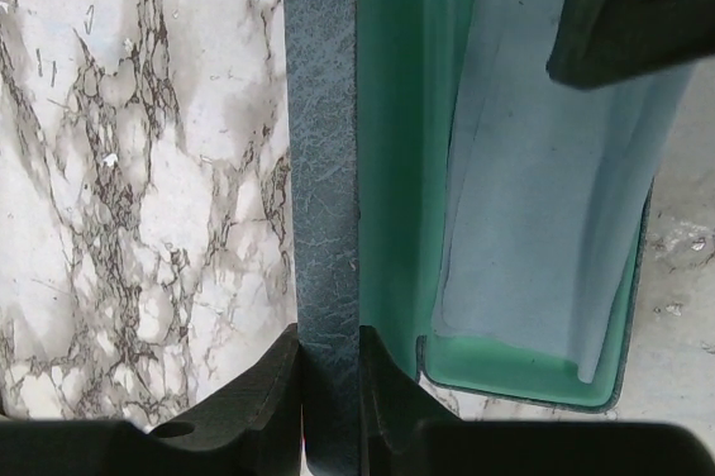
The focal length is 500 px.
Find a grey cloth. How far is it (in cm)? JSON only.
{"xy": [552, 165], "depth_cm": 16.8}
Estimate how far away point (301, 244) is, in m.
0.111
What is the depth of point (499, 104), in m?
0.167
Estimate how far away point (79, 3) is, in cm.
21.8
